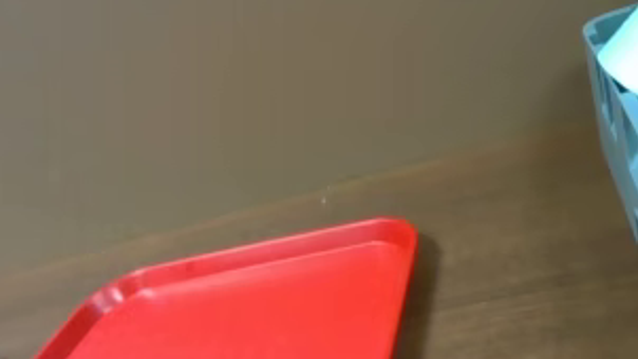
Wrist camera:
How much is the distance from the spot at (214, 13) to the spot at (524, 3), in centimeters? Format: JSON -> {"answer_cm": 26.9}
I'd like to know which is nearer the camera: the spot at (364, 13) or the spot at (334, 288). Format: JSON -> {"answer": "spot at (334, 288)"}
How far does the spot at (370, 53) lie from the point of view of this shot, in centimeters? Format: JSON -> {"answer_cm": 60.3}
the depth at the spot at (569, 41), in centimeters? Format: JSON -> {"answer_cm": 56.0}
Tell me the distance from the viewpoint to the spot at (214, 13). Use centimeters. Format: JSON -> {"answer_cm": 61.5}
i need the depth for the spot at (467, 36)
Use centimeters. Format: JSON -> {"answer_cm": 57.8}
What's the depth of the spot at (524, 3) in this frame, in centimeters? Format: JSON -> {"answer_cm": 55.4}
